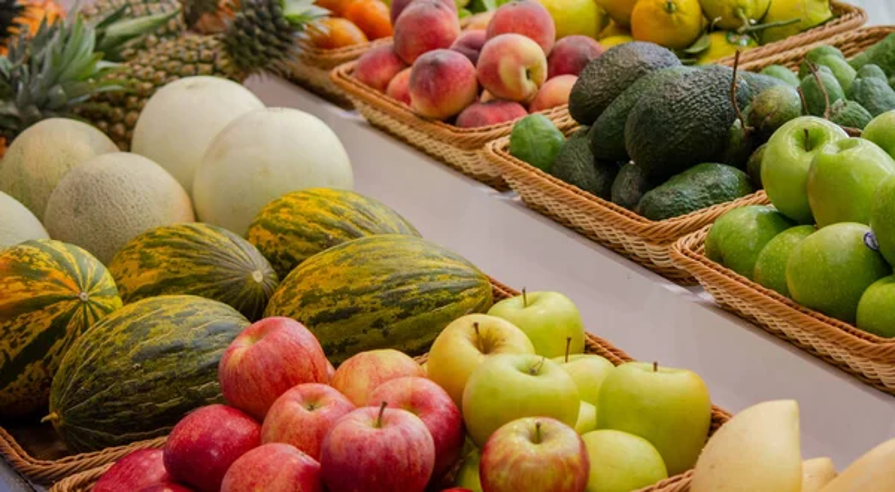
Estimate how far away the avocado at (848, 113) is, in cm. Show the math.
Edge pixels: (831, 104), (869, 122)
Actual size ≈ 8.2 cm
Apparent size = √((869 − 831)² + (122 − 104)²) = 42 px
Focal length ≈ 1090 px
Distance = focal length × actual size ÷ apparent size = 1090 × 8.2 ÷ 42 = 212.8 cm
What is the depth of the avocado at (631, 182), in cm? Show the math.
Edge pixels: (640, 168), (613, 202)
Actual size ≈ 8.8 cm
Apparent size = √((640 − 613)² + (202 − 168)²) = 43 px
Distance = focal length × actual size ÷ apparent size = 1090 × 8.8 ÷ 43 = 223.1 cm
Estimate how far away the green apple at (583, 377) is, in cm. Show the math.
Edge pixels: (558, 364), (613, 364)
Actual size ≈ 7.5 cm
Apparent size = 613 − 558 = 55 px
Distance = focal length × actual size ÷ apparent size = 1090 × 7.5 ÷ 55 = 148.6 cm
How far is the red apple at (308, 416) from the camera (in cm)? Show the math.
Edge pixels: (261, 442), (355, 406)
Actual size ≈ 11.3 cm
Apparent size = √((355 − 261)² + (442 − 406)²) = 101 px
Distance = focal length × actual size ÷ apparent size = 1090 × 11.3 ÷ 101 = 122.0 cm
